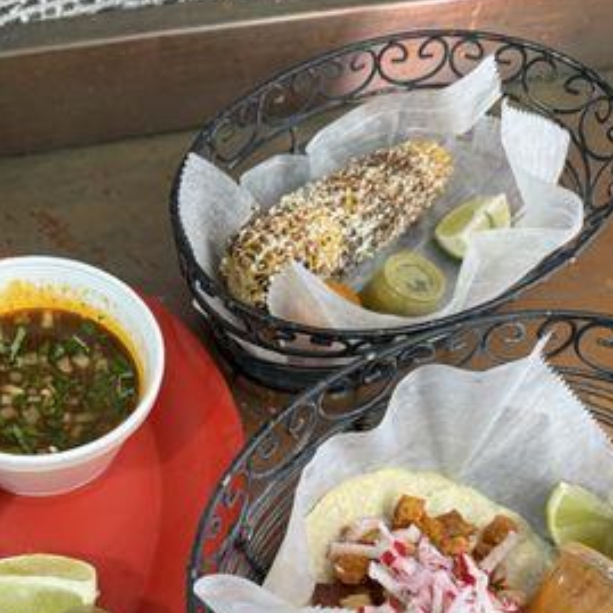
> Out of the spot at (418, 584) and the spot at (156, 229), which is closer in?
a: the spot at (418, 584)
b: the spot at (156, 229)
a: the spot at (418, 584)
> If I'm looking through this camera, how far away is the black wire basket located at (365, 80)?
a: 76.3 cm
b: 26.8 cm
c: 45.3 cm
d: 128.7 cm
a: 76.3 cm
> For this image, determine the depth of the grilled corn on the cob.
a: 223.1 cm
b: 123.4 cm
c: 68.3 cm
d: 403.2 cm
c: 68.3 cm
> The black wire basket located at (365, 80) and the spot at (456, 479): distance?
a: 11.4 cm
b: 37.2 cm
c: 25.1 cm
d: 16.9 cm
c: 25.1 cm
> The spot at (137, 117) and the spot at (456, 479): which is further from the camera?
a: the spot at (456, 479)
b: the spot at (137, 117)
b: the spot at (137, 117)
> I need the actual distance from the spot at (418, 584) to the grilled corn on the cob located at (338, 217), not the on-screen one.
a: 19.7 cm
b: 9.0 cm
a: 19.7 cm
